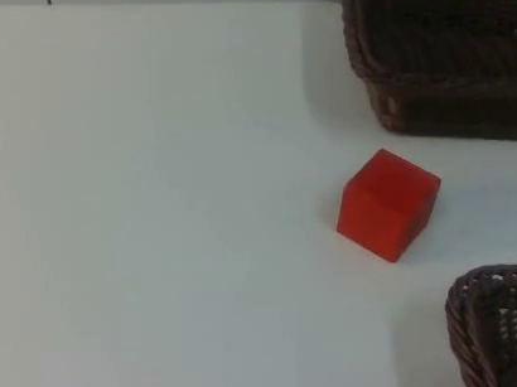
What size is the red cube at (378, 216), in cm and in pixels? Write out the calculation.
Real size ≈ 6.6 cm
Edges: (363, 247), (407, 162)
Size in pixels = √((407 − 363)² + (247 − 162)²) = 96 px
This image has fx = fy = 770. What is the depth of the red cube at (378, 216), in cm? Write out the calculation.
Distance from the camera = focal length × real size ÷ size in pixels = 770 × 6.6 ÷ 96 = 52.9 cm
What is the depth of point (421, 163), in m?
0.610
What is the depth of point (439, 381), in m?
0.483
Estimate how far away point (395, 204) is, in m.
0.512
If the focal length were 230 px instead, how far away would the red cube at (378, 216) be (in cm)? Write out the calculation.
Distance from the camera = focal length × real size ÷ size in pixels = 230 × 6.6 ÷ 96 = 15.8 cm
